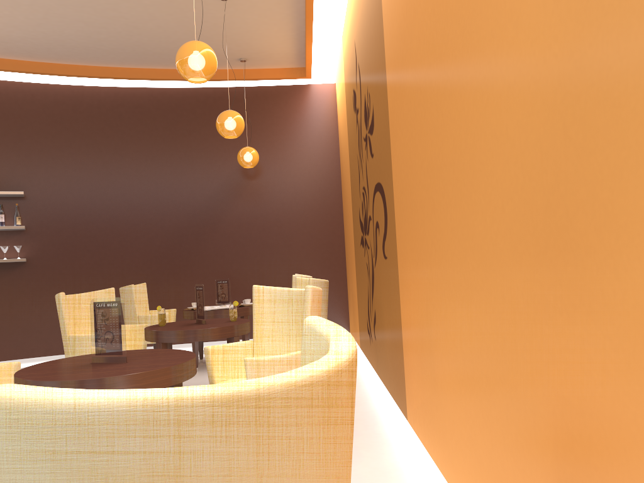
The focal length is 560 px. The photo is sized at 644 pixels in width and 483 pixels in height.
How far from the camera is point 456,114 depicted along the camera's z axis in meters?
2.07

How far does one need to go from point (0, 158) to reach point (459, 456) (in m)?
7.24

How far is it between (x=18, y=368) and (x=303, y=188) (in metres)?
5.51

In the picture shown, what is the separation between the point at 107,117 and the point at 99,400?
26.3 feet

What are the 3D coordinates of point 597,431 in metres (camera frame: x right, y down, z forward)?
(0.58, 0.40, 1.16)

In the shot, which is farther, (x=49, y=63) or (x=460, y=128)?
(x=49, y=63)

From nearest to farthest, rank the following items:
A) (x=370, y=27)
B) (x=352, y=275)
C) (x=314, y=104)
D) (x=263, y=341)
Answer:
(x=263, y=341) < (x=370, y=27) < (x=352, y=275) < (x=314, y=104)

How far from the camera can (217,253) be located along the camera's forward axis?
8078 mm

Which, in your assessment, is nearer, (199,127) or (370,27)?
(370,27)

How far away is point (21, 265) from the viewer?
7.38 metres

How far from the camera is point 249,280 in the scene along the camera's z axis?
26.6ft

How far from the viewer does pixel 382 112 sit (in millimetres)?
3875

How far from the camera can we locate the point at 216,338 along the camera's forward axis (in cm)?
434

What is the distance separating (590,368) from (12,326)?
7.70 metres

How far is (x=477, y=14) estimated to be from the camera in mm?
1783

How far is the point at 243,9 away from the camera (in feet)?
20.4

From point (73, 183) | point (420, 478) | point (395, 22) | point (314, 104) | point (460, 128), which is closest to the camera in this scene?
point (460, 128)

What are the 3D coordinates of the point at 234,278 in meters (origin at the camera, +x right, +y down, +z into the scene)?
(-1.27, 0.53, 8.09)

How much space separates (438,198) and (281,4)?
4523 mm

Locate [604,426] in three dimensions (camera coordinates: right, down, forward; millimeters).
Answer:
(576, 376, 1136)

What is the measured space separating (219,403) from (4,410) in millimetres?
220

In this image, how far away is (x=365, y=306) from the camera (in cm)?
574

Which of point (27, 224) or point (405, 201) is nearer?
point (405, 201)
